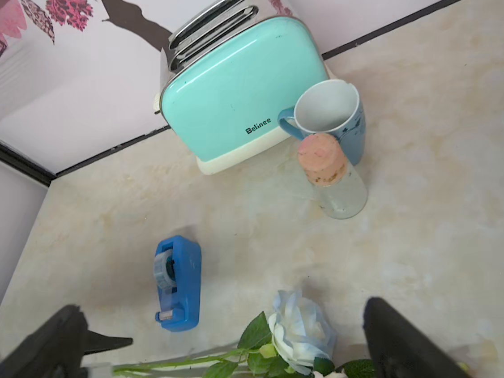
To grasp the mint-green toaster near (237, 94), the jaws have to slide right.
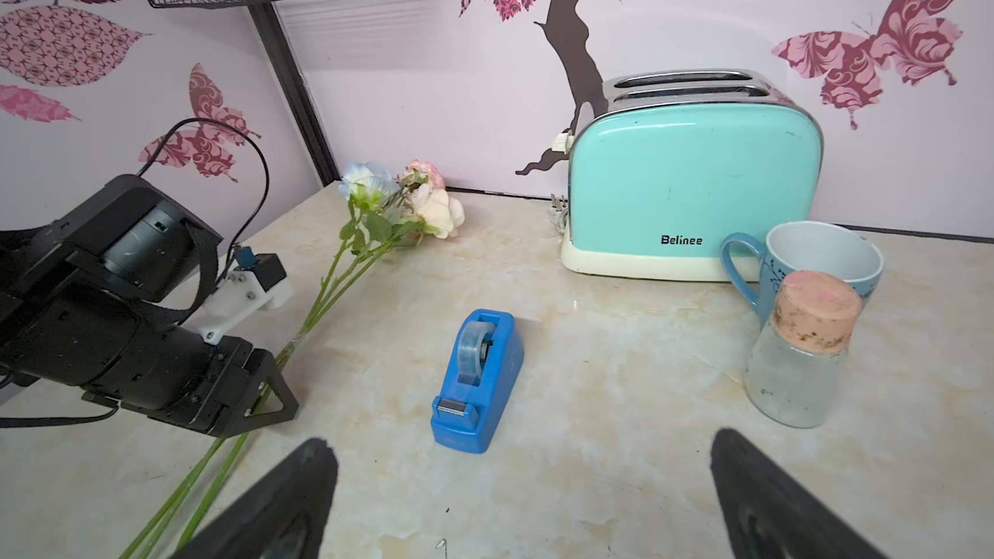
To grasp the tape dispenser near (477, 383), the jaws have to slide left.
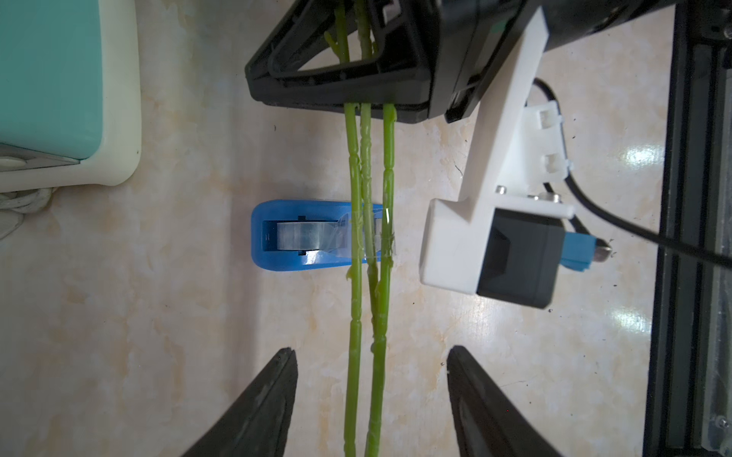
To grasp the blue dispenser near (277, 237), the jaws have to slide left.
